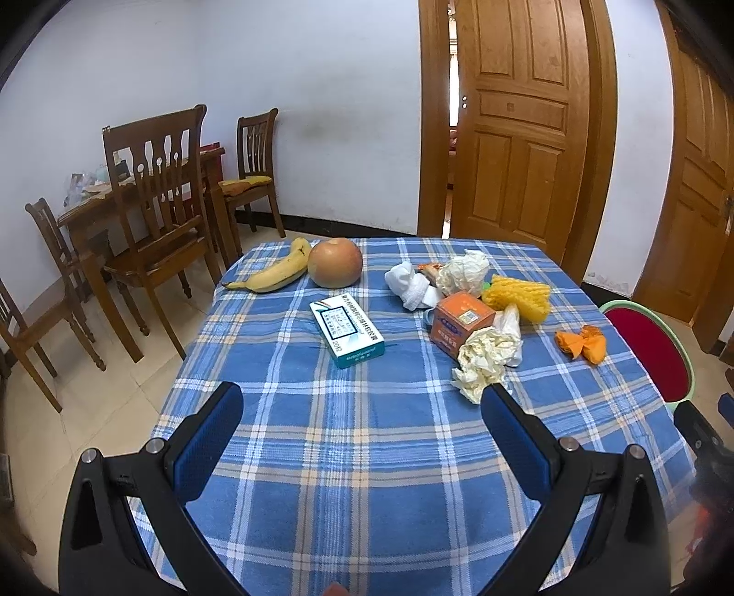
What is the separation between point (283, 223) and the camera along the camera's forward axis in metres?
2.00

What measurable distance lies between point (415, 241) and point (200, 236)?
2.969 feet

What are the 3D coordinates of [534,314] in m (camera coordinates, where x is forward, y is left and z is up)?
(0.274, -0.191, -0.013)

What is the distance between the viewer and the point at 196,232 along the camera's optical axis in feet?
3.19

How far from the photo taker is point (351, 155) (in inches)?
58.08

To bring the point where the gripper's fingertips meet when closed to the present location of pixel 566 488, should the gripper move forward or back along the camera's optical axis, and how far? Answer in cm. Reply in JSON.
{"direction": "back", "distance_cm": 8.6}

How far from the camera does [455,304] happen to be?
0.26m

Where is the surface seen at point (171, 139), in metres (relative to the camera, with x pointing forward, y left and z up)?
(0.646, 0.629, 0.536)

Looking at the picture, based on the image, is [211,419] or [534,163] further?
[534,163]

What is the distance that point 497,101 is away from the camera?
1.16m

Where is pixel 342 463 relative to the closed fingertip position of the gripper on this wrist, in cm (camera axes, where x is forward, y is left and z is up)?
(5.5, 1.6, -8.4)

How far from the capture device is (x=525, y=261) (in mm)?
443

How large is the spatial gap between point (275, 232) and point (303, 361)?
76.01 inches

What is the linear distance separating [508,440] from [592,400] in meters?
0.23

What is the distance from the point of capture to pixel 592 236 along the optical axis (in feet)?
3.36

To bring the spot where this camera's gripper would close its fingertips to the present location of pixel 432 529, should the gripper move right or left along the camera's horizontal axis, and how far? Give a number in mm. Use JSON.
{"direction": "right", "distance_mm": 47}

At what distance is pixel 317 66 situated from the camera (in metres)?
1.20

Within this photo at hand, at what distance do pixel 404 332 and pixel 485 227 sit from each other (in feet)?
5.22

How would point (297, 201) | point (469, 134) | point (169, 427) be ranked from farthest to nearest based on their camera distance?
point (297, 201), point (469, 134), point (169, 427)

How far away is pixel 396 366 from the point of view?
26.4cm

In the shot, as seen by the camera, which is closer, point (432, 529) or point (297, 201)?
point (432, 529)

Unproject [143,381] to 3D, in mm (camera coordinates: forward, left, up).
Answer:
(881, 923, -326)

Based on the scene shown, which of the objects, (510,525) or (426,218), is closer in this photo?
(510,525)

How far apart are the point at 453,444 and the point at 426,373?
0.08 m

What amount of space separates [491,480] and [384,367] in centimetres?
14.3

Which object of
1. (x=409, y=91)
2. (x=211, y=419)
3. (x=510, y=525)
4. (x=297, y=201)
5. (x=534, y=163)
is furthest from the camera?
(x=297, y=201)

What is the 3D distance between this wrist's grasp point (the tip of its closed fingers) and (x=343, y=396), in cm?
11.7
